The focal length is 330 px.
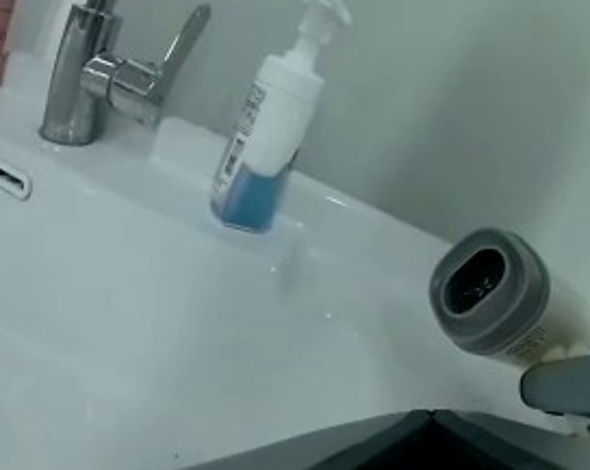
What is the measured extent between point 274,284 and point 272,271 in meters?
0.01

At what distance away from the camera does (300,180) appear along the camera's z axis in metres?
0.31

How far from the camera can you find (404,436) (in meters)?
0.08

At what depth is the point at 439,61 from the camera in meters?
0.36

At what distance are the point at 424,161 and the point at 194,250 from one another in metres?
0.31

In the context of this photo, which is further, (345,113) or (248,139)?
(345,113)

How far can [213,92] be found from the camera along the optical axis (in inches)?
17.10

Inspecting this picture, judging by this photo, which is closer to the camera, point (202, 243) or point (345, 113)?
point (202, 243)

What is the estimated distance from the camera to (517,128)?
362mm

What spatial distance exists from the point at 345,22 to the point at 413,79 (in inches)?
8.10

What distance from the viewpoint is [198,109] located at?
0.44 m

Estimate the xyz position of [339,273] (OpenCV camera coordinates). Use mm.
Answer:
(38, 35, 292)

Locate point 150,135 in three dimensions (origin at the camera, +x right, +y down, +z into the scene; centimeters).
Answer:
(-13.7, -9.1, 31.5)

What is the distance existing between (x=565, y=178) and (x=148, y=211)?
0.51 m

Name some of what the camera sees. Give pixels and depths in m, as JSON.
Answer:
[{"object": "pump bottle", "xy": [270, 137], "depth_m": 0.227}]

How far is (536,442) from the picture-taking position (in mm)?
60

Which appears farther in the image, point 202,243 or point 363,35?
point 363,35

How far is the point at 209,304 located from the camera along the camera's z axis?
0.21 metres
